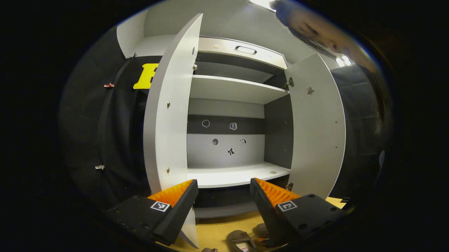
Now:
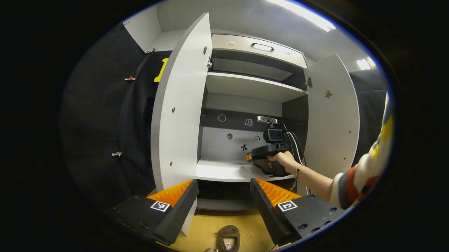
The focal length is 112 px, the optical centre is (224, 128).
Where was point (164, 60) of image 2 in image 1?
[144, 65]
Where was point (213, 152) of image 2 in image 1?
[199, 160]
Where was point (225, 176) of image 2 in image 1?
[217, 181]
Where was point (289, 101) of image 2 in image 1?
[271, 102]
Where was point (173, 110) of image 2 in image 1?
[168, 104]
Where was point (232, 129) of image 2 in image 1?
[217, 134]
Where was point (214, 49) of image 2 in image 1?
[199, 51]
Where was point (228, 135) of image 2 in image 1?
[213, 140]
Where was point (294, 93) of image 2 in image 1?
[276, 93]
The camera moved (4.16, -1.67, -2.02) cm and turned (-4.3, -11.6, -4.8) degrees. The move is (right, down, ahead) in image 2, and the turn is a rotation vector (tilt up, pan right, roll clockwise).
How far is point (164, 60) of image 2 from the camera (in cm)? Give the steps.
In image 1: (144, 65)
Lens distortion: too large to triangulate
Depth ≈ 75.7 cm
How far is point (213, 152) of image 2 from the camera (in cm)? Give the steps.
In image 1: (199, 160)
Lens distortion: too large to triangulate
Depth ≈ 65.9 cm
